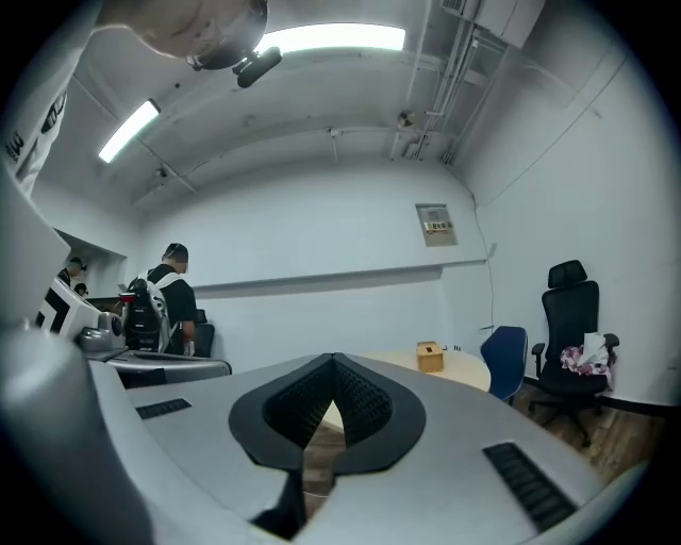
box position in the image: (x=428, y=358)
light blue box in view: false
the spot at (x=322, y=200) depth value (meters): 1.75
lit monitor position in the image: not visible
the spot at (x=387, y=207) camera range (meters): 1.72
